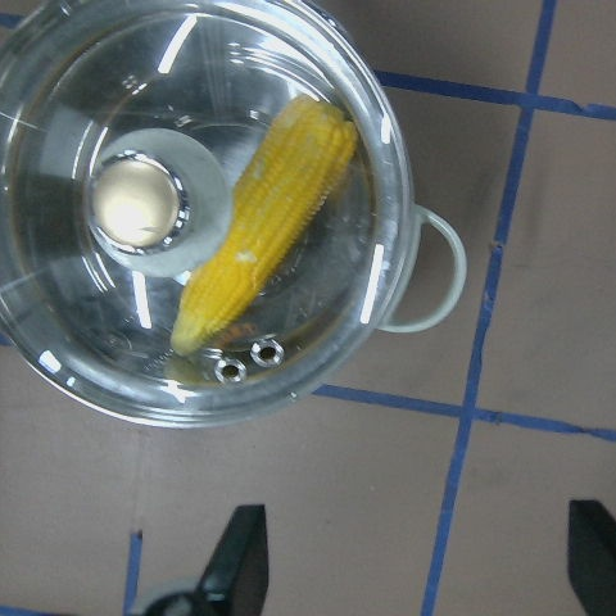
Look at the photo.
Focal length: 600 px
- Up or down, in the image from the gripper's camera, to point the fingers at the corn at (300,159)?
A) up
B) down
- A
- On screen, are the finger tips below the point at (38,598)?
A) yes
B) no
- B
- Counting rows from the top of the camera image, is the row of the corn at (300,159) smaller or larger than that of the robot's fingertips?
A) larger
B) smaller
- B
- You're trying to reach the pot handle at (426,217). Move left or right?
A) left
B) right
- B
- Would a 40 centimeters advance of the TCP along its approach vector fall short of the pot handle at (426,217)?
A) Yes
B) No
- B
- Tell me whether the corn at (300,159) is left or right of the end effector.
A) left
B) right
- A
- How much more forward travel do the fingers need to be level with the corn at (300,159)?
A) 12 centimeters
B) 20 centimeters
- B
